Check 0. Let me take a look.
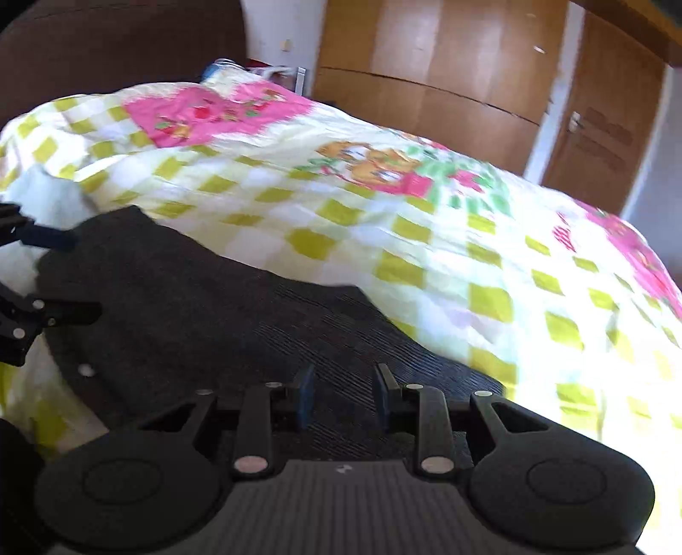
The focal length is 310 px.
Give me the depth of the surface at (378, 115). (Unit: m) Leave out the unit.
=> 1.97
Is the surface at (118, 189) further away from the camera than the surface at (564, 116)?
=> no
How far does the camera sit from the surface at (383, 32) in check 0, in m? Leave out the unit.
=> 1.59
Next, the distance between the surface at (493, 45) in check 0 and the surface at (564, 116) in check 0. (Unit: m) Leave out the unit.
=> 0.94
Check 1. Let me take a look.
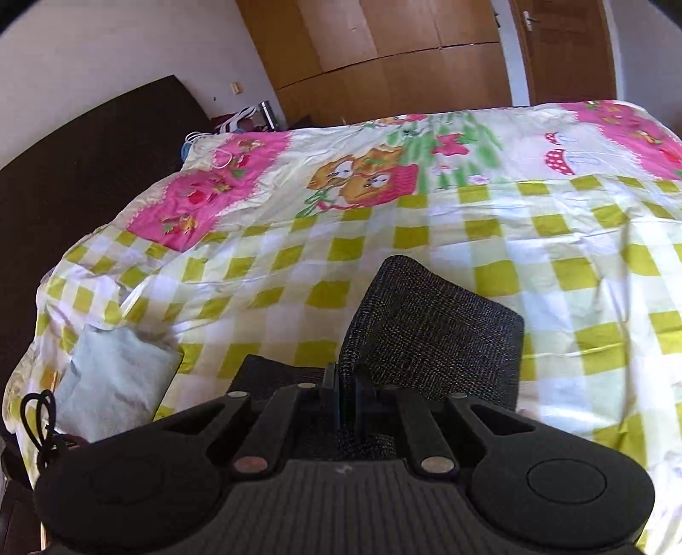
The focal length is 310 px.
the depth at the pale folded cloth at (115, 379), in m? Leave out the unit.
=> 0.38
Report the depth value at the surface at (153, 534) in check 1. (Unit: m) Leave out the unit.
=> 0.03
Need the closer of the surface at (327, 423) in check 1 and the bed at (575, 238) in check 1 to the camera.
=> surface at (327, 423) in check 1
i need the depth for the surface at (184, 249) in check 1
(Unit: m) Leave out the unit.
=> 0.74
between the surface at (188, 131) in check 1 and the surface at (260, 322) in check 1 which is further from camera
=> surface at (188, 131) in check 1
